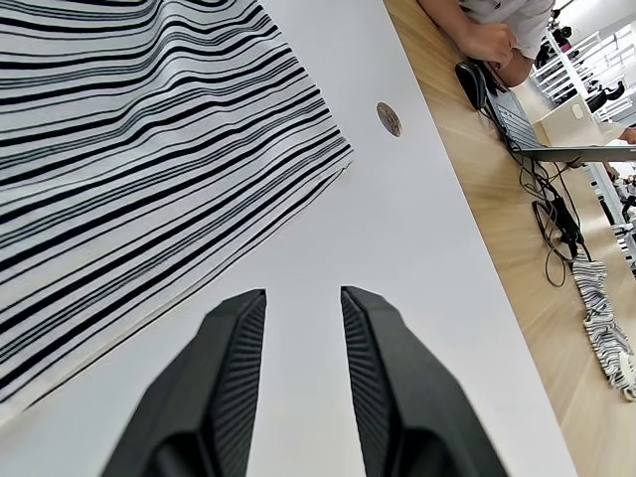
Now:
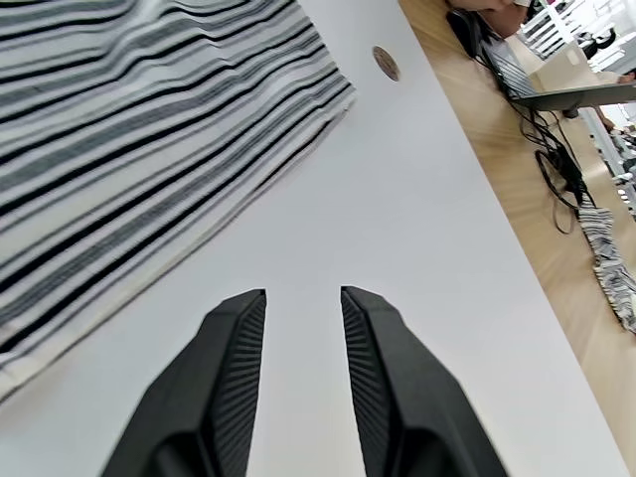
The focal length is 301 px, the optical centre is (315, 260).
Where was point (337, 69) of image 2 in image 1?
[338, 131]
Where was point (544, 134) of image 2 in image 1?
[543, 185]
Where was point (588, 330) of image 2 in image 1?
[572, 386]
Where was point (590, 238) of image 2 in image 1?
[583, 291]
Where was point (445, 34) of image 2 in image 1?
[452, 87]
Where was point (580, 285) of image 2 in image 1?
[568, 340]
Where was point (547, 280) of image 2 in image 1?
[532, 334]
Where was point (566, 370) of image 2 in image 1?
[544, 427]
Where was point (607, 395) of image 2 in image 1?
[585, 454]
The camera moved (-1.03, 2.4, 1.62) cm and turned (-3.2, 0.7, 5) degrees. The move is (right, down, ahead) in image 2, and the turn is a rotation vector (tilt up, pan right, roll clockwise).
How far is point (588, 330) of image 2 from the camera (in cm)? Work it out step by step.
Same point in image 1: (572, 386)
Lens distortion: small
With the camera's turn undone = (572, 386) rotated by (3.2, -0.7, -5) degrees = (570, 344)
Shift in x = 570 - 588 = -18 px
Pixels from centre = 570 - 315 = 255 px
Depth = (focal length * move right - pixels from centre * move ahead) / shift = (301 * (-1.03) - 255 * 1.62) / (-18) = (-310.03 - 413.1) / (-18) = -723.13 / (-18) = 40.2 cm
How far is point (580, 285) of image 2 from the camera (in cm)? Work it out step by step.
Same point in image 1: (568, 340)
Lens distortion: small
With the camera's turn undone = (568, 340) rotated by (3.2, -0.7, -5) degrees = (564, 300)
Shift in x = 564 - 580 = -16 px
Pixels from centre = 564 - 315 = 249 px
Depth = (focal length * move right - pixels from centre * move ahead) / shift = (301 * (-1.03) - 249 * 1.62) / (-16) = (-310.03 - 403.38) / (-16) = -713.41 / (-16) = 44.6 cm
